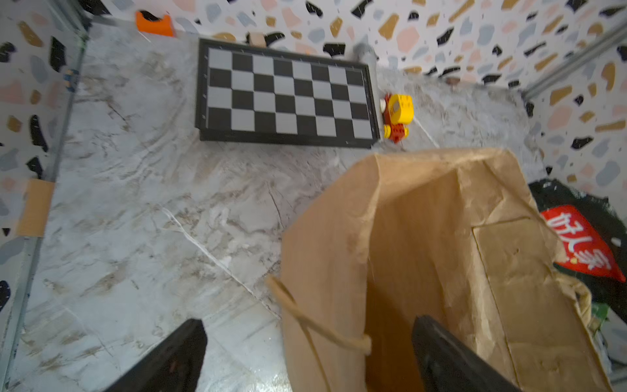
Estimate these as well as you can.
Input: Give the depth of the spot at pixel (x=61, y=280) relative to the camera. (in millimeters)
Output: 312 mm
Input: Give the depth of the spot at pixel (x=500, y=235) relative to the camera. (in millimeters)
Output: 181 mm
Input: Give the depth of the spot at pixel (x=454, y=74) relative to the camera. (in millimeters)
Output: 636 mm
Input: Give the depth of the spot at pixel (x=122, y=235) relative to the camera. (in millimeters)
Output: 342 mm
